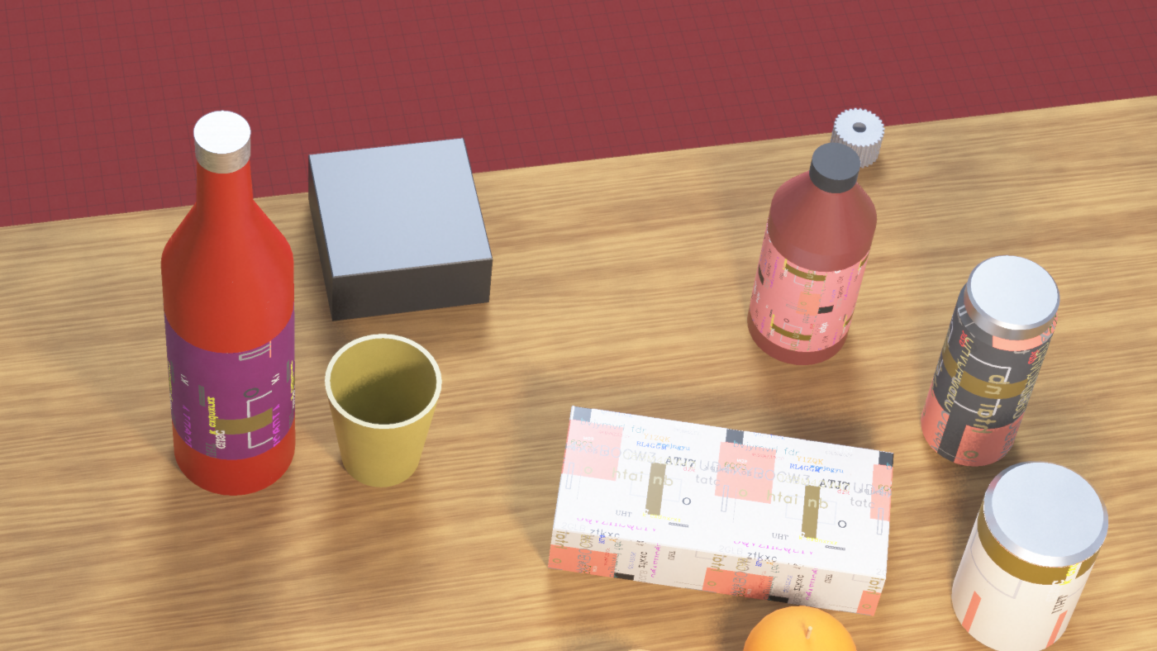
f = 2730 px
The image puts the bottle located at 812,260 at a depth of 1.7 m.
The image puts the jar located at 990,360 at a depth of 1.7 m.
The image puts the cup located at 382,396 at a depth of 1.7 m.
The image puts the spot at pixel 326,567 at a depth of 1.7 m.
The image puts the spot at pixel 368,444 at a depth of 1.7 m.
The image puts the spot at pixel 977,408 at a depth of 1.7 m.
